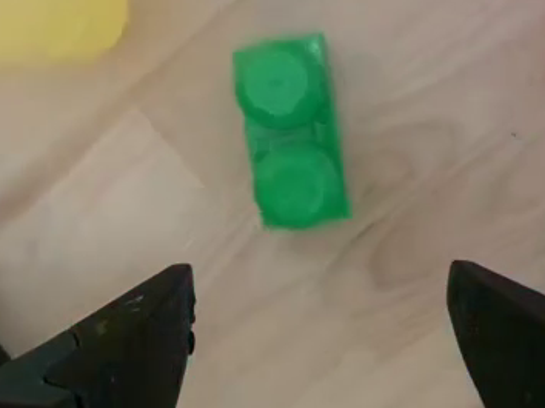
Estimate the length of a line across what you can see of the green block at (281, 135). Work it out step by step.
Physical size: about 3.2 cm
Edges: (246, 141), (338, 127)
Size in the image = sqrt((338 - 246)^2 + (141 - 127)^2) = 93 px
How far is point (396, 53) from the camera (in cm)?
17.5
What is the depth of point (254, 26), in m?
0.18
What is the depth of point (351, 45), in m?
0.18
